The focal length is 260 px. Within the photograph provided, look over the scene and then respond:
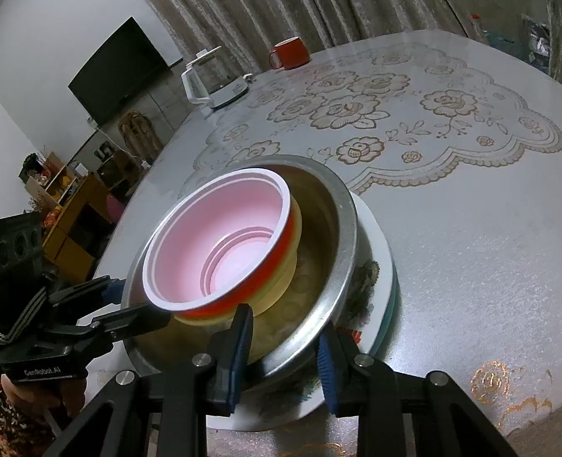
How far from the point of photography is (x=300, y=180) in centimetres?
16.9

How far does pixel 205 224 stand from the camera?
20.2 centimetres

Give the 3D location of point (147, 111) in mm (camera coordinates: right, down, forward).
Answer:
(-1210, -1087, 1934)

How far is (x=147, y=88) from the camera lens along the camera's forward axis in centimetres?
176.6

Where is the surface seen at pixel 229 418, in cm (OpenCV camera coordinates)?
(-2.8, 10.3, 10.9)

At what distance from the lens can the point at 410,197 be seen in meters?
0.200

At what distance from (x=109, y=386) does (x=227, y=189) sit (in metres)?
0.161

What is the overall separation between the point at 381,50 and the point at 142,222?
2.241ft

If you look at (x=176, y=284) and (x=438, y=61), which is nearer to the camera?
(x=176, y=284)

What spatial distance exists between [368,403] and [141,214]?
48.4cm

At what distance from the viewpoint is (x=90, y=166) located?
2.301 m

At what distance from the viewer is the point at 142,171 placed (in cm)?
220.2

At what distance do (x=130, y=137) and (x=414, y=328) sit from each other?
2583mm

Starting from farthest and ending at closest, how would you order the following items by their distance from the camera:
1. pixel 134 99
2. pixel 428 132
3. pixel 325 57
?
pixel 134 99
pixel 325 57
pixel 428 132

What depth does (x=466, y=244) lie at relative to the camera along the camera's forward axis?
151 millimetres

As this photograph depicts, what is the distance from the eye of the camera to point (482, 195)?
166 millimetres

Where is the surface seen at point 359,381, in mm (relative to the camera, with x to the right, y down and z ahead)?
(25, 49, 69)

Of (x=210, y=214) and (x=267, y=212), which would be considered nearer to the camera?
(x=267, y=212)

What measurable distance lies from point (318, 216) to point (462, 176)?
153 millimetres

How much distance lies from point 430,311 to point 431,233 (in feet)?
0.204

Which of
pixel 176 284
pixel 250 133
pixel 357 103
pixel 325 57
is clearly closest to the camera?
pixel 176 284

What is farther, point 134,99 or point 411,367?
point 134,99

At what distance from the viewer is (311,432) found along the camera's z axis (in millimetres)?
119
